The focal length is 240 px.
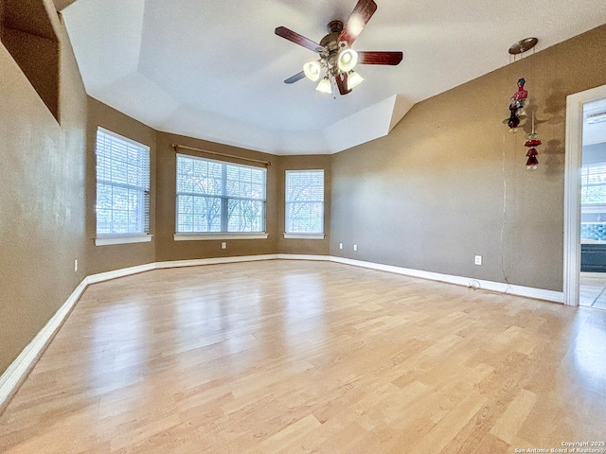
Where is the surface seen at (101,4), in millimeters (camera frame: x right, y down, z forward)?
(-1703, -1887, 2041)

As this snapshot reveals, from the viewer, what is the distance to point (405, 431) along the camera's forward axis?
932 millimetres

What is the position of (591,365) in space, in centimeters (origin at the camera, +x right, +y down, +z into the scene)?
(167, 80, 140)

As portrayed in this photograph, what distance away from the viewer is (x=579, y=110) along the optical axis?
2.40 meters

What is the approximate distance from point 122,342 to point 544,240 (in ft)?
13.2

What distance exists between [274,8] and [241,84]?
1.38m

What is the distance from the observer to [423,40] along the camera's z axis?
2533 mm

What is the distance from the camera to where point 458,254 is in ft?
11.0

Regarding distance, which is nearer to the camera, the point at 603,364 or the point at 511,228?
the point at 603,364

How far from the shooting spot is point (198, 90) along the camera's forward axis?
355cm

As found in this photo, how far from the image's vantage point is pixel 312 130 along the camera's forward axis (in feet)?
16.9

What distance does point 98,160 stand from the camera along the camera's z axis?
3240 mm

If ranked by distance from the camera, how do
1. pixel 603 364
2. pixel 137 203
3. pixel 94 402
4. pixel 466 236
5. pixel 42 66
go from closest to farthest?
1. pixel 94 402
2. pixel 603 364
3. pixel 42 66
4. pixel 466 236
5. pixel 137 203

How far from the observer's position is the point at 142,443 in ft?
2.83

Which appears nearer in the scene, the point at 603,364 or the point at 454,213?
the point at 603,364

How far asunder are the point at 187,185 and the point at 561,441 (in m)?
5.08

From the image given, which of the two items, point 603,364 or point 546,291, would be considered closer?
point 603,364

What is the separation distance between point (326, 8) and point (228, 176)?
11.6ft

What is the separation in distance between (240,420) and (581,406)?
1493 millimetres

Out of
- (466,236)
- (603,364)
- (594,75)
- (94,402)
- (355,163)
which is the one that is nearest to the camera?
(94,402)

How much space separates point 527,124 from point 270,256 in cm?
477

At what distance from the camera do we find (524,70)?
275 centimetres

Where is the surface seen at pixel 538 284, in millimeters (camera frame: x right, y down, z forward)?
(2617, 637, 2682)
